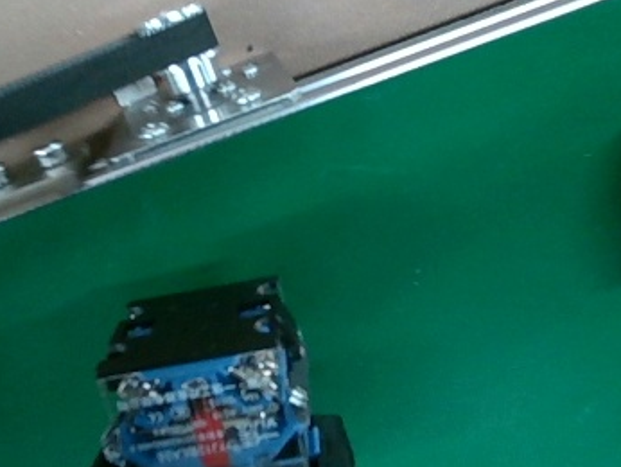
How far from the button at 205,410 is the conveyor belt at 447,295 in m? 0.086 m
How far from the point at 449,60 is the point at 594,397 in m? 0.111 m
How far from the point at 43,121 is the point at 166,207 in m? 0.039 m
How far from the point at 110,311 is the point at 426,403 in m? 0.091 m
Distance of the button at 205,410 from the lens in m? 0.124 m
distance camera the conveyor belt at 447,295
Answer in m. 0.189 m
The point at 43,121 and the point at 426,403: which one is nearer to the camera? the point at 43,121
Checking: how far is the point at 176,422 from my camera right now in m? 0.124 m
